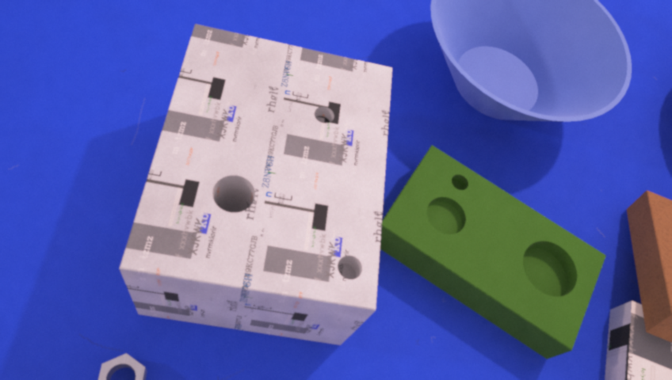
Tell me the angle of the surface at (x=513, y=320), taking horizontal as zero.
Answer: 90°
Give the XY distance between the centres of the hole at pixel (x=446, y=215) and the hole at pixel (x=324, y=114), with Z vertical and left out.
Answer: 8.3 cm
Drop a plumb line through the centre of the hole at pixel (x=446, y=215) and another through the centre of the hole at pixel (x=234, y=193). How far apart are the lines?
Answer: 12.0 cm
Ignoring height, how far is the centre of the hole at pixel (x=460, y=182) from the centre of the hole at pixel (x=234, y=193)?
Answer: 13.6 cm
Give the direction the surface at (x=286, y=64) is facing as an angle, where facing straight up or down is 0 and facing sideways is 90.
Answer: 0°
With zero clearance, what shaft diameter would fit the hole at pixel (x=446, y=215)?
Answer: 2.3 cm
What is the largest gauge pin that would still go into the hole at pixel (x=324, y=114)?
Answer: 1.0 cm
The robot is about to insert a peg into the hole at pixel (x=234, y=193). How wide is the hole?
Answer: 1.8 cm
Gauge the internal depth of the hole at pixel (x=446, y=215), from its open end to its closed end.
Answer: 0.6 cm
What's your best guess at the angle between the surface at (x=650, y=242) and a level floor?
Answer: 90°
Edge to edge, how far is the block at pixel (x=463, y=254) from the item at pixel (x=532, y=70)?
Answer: 4.1 cm
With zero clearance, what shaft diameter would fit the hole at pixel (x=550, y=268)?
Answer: 3.3 cm
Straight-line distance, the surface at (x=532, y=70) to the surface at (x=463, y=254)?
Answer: 18.0 cm
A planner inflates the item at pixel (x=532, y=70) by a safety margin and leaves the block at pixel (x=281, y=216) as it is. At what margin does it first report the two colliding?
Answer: 5.0 cm
